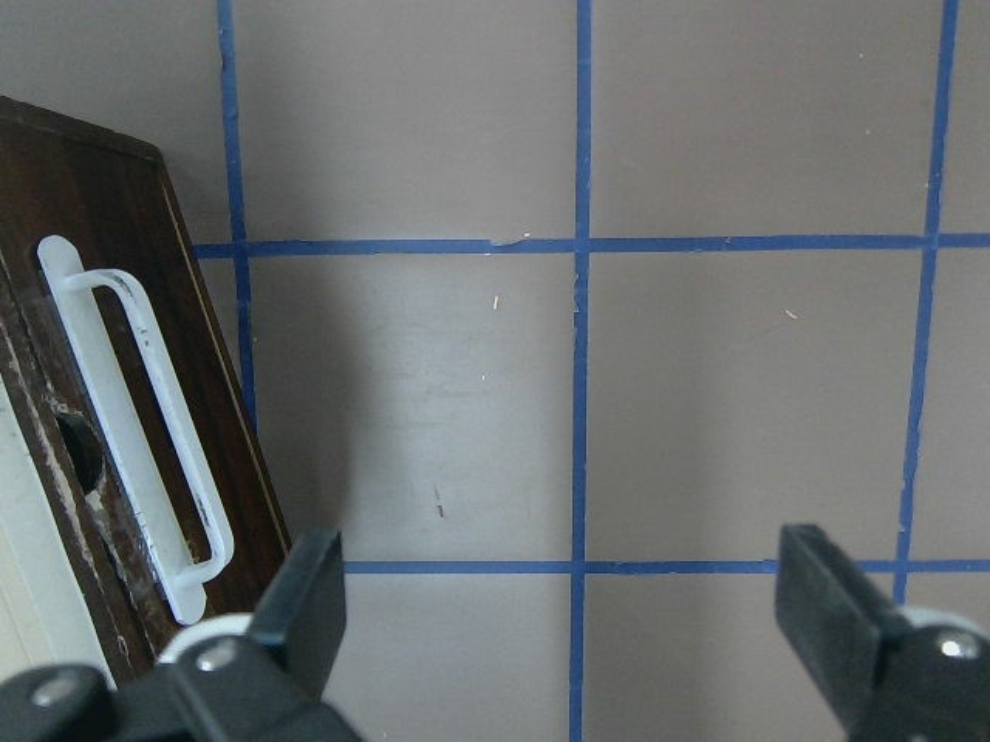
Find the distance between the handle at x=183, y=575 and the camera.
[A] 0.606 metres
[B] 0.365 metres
B
